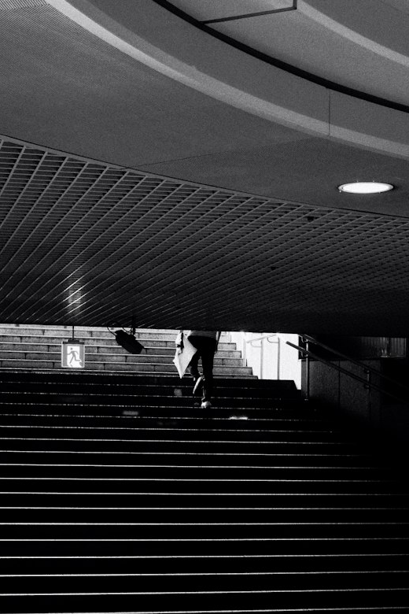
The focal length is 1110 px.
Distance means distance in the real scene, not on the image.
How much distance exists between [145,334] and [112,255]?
11.4 metres

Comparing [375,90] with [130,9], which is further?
[375,90]

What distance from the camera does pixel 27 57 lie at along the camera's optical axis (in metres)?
3.43

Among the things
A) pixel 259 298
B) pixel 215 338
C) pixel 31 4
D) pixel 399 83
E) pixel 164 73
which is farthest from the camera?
pixel 215 338

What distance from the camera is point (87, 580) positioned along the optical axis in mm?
9749

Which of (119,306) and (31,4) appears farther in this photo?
(119,306)

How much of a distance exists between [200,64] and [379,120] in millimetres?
1010

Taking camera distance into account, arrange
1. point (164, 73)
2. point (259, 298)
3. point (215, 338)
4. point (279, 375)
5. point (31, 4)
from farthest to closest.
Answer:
point (279, 375), point (215, 338), point (259, 298), point (164, 73), point (31, 4)

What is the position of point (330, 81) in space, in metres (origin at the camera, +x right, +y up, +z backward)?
(0.46, 0.82, -4.11)

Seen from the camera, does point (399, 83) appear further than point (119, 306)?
No

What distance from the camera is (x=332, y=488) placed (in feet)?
40.6

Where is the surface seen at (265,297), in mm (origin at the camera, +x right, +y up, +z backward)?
(450, 71, -8267)

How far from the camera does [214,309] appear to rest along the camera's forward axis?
29.7 feet

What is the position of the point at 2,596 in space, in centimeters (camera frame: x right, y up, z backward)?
(-172, -246, -933)

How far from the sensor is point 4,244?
613 centimetres

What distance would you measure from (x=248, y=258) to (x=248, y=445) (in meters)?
6.92

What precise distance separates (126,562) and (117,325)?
7.20ft

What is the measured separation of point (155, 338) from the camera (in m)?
17.9

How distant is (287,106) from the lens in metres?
4.01

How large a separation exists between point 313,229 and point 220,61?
2.17 meters

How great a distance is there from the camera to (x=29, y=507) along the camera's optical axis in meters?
10.9

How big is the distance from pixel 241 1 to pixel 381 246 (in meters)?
3.03

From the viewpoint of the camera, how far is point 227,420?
14012 millimetres
